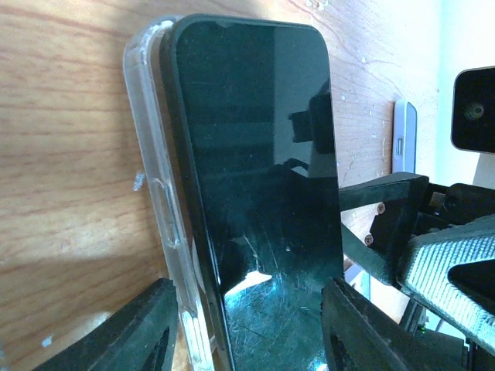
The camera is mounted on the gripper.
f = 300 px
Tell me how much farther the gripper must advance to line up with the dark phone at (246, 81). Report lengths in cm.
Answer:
Around 2.5 cm to go.
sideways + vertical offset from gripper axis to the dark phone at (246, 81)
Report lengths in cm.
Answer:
It's 0.1 cm to the left and 6.2 cm up.
